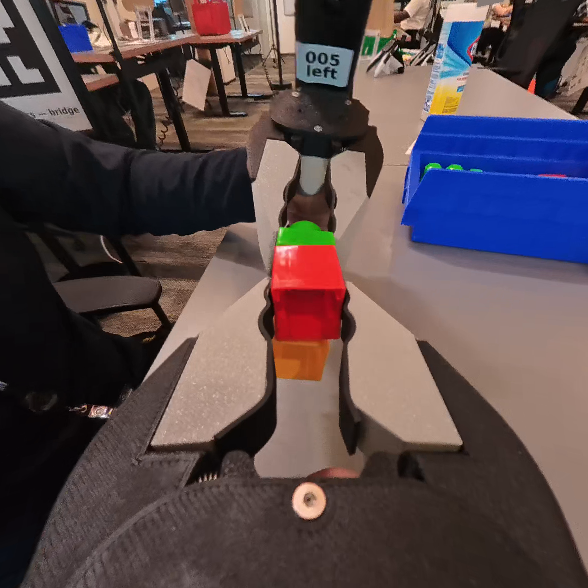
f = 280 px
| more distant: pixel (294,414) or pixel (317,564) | pixel (294,414) |
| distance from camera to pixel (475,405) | 0.068 m |
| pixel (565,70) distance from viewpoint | 3.281 m |
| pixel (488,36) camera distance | 4.369 m |
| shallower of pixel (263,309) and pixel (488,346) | pixel (263,309) |
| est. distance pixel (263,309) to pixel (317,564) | 0.079 m |
